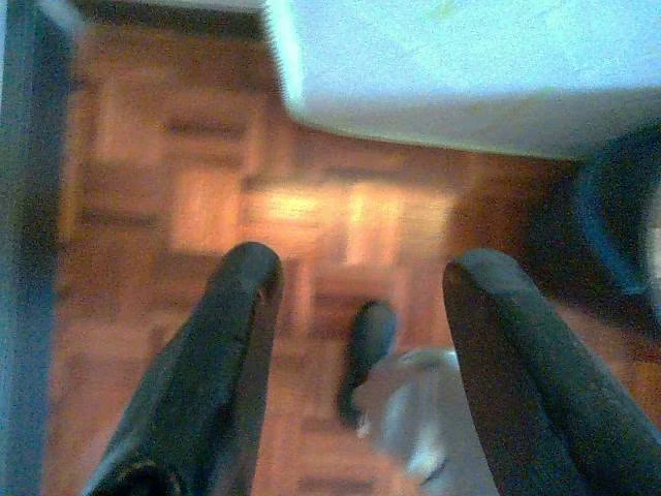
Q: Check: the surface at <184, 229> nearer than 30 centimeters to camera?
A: no
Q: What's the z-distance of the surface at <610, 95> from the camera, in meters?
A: Around 0.392 meters.
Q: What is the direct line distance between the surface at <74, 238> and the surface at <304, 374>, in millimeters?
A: I get 390 millimeters.
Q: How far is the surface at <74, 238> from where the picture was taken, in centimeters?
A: The surface at <74, 238> sits about 60.7 centimeters away.
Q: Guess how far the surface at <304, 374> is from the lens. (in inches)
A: Close to 24.9 inches.
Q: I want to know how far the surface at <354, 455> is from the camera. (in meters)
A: Somewhere near 0.640 meters.
